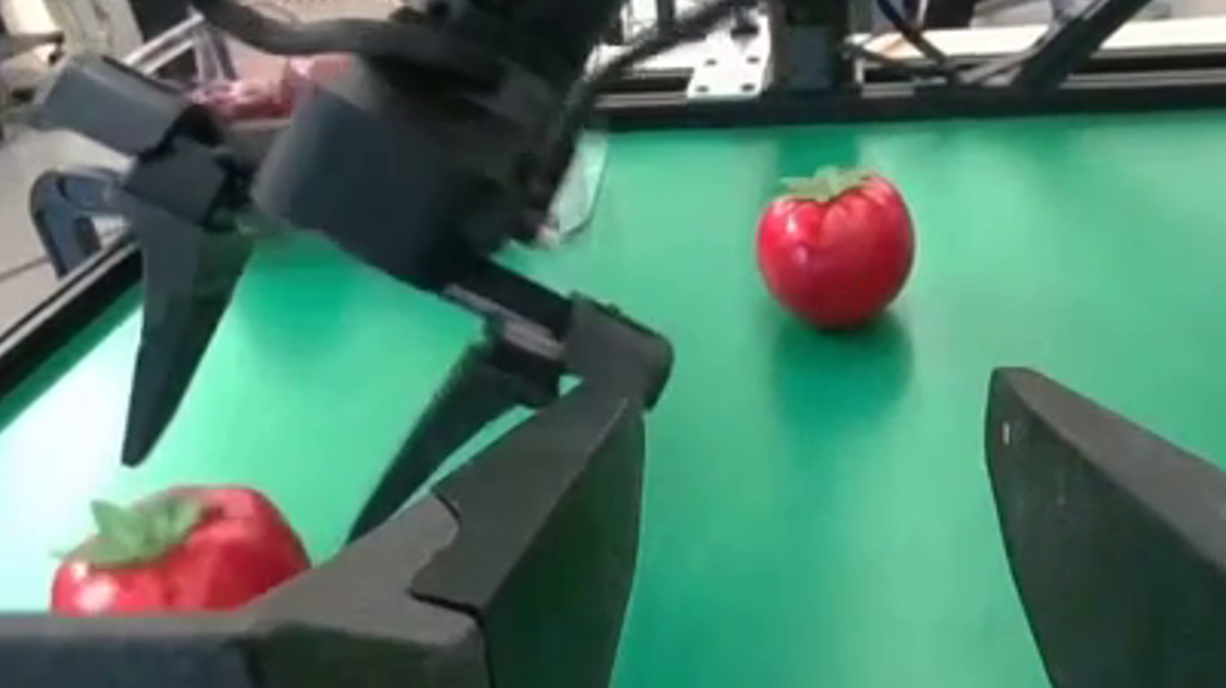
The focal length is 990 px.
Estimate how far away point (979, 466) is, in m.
0.359
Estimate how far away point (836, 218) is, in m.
0.414
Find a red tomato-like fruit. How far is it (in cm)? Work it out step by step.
Pixel: (836, 227)
Endpoints: (836, 169), (836, 328)
Apparent size = 328 - 169 = 159 px
Physical size ≈ 6.8 cm
Distance from the camera = focal length · physical size / apparent size = 990 · 6.8 / 159 = 42.3 cm
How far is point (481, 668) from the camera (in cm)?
5.7
